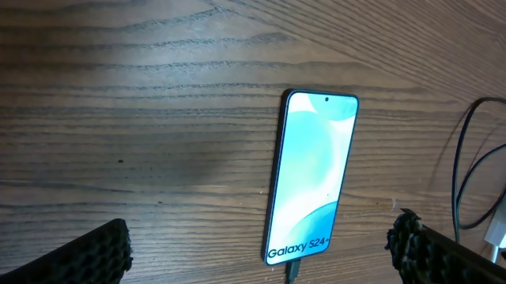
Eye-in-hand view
[request] left/right distance from the fingertips to the phone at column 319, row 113
[reply] Right by 5.3 centimeters
[request] how far ahead along the gripper direction is the phone
[reply] 12.4 centimeters
